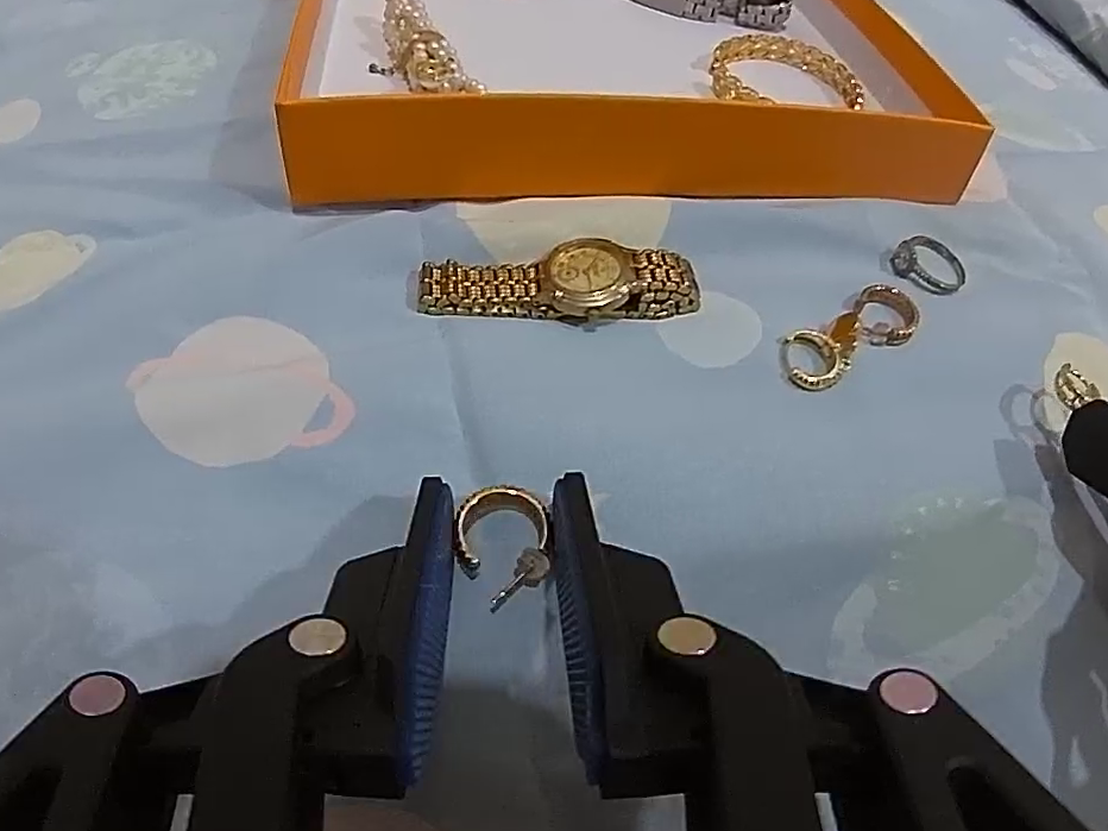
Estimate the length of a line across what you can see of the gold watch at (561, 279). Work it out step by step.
Real span ~ 6.4 cm
Edge pixels: (420, 279), (694, 279)
Apparent span = 694 - 420 = 274 px
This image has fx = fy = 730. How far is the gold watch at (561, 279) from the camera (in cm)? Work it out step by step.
Depth = focal length * real span / apparent span = 730 * 6.4 / 274 = 17.1 cm
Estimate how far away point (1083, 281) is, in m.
0.184
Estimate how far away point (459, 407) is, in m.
0.147
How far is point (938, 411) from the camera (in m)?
0.150
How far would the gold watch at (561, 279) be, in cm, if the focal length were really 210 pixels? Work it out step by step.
Depth = focal length * real span / apparent span = 210 * 6.4 / 274 = 4.9 cm
